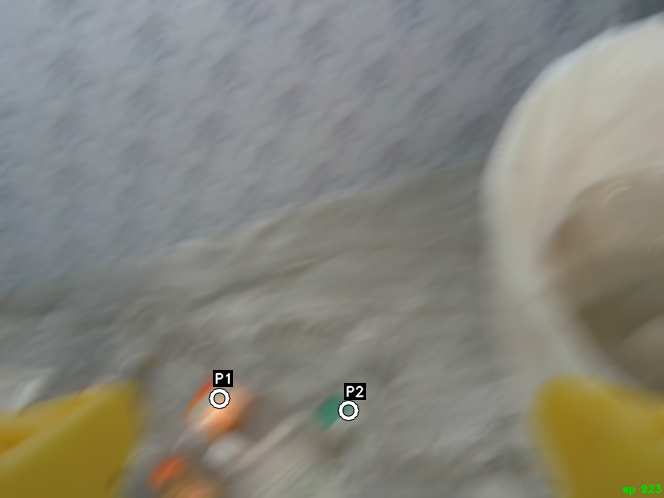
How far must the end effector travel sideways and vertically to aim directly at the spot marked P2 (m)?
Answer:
The offset is 0.014 metres right and 0.236 metres down.
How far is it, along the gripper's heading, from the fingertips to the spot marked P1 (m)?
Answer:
Roughly 0.250 metres.
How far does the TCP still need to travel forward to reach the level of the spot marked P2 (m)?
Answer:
About 0.218 metres, forward only.
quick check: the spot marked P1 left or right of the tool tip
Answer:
It's left for the spot marked P1.
